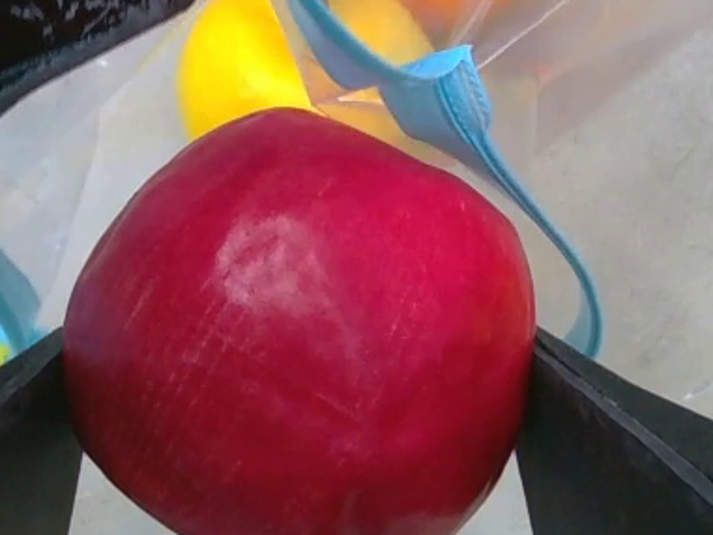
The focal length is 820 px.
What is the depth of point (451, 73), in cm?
11.1
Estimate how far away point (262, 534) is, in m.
0.104
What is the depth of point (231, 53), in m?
0.234
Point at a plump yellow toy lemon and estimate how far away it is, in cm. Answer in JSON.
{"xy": [238, 58], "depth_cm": 23.4}
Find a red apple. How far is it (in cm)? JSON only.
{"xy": [298, 324], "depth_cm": 10.2}
